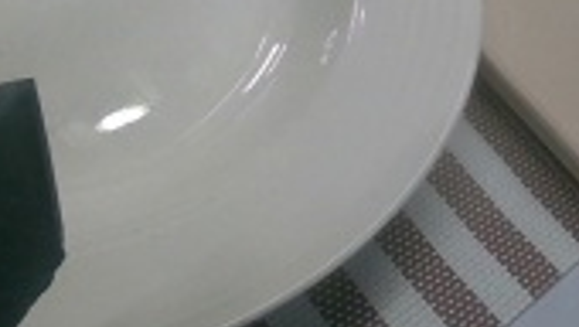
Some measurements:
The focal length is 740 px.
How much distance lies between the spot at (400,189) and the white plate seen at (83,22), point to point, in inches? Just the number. 3.7
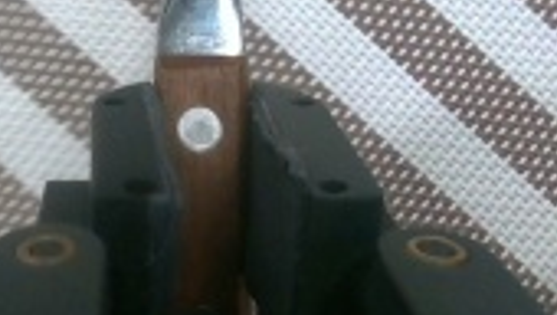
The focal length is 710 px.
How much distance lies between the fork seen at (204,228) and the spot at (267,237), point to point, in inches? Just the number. 0.4
